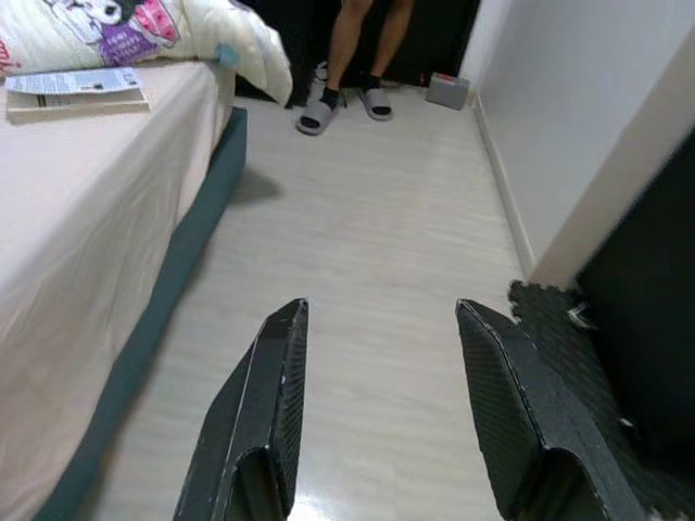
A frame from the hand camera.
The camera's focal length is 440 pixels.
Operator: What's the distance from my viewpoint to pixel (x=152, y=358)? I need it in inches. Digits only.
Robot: 38.4
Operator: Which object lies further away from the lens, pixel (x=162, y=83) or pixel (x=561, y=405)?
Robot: pixel (x=162, y=83)
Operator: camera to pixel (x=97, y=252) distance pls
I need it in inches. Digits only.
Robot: 26.7
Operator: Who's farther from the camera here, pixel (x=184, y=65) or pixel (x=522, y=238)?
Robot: pixel (x=522, y=238)
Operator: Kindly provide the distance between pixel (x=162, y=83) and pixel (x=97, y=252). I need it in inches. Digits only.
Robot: 15.0
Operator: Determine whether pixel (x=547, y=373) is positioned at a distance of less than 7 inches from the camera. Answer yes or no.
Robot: yes
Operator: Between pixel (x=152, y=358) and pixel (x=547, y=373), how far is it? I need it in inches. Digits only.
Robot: 40.6
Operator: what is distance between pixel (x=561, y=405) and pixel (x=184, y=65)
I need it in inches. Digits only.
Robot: 40.4
